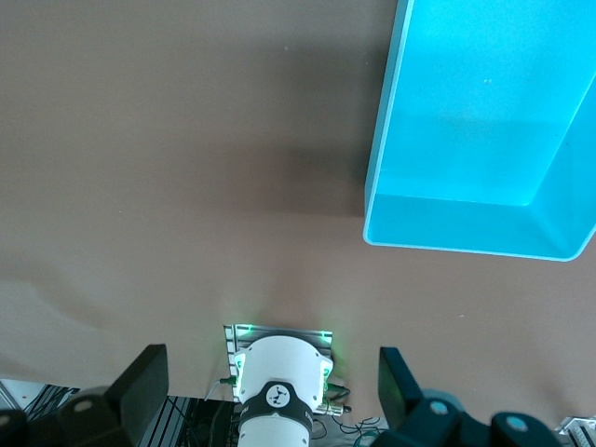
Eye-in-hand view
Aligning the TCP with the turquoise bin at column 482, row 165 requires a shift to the right.
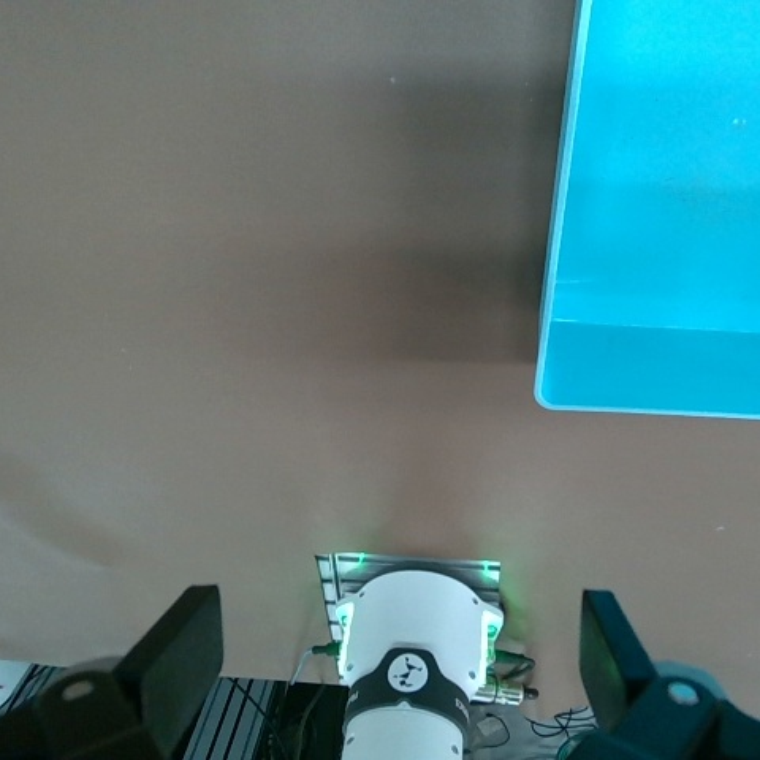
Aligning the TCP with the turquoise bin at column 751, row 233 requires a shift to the right.
